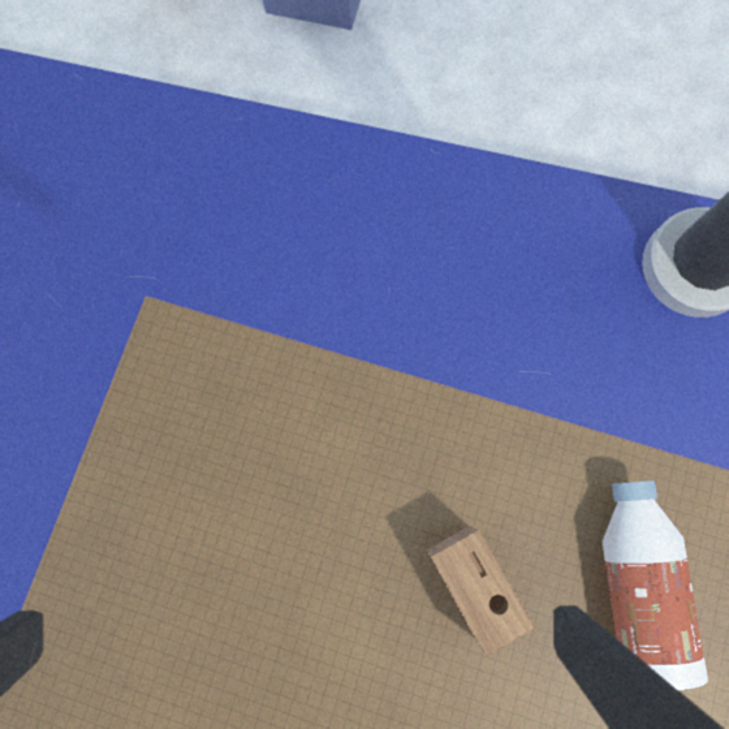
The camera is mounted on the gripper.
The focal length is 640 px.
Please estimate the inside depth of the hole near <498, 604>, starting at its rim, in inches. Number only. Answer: 0.7
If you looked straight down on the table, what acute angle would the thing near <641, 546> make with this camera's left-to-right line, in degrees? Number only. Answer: 86
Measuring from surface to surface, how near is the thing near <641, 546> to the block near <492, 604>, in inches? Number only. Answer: 2.5
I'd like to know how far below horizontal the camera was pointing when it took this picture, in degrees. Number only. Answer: 78
